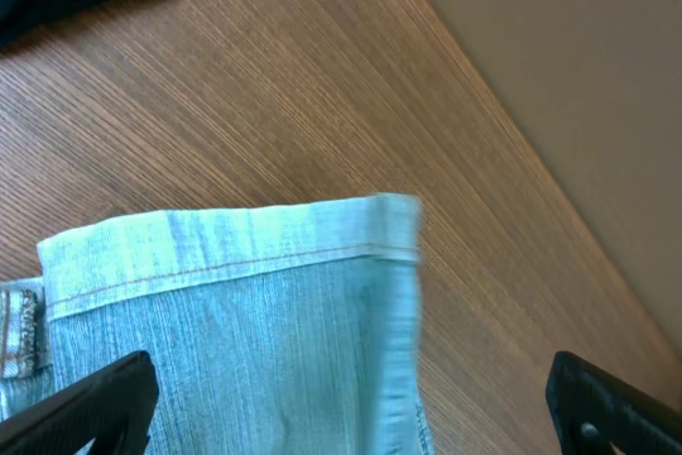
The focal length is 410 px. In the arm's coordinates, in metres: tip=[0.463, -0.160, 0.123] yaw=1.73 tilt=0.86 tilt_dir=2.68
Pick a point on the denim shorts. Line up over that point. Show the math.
Denim shorts: pixel (263, 296)
Spot straight below the gripper: (200, 339)
Error right in the picture ≈ 0.032 m
Error up in the picture ≈ 0.023 m
Picture right, in the arm's axes = (cos(yaw), sin(yaw)) = (cos(1.73), sin(1.73)) = (-0.159, 0.987)
Picture up, in the arm's axes = (-sin(yaw), cos(yaw)) = (-0.987, -0.159)
Move = error right × picture right + error up × picture up = 0.032 × (-0.159, 0.987) + 0.023 × (-0.987, -0.159) = (-0.028, 0.028) m
Target = tip + move = (0.463, -0.160) + (-0.028, 0.028) = (0.435, -0.132) m
Distance to move = √((-0.028)² + 0.028²) = 0.040 m
Already lined up (within 0.02 m)? 0.040 ≥ 0.02, so no
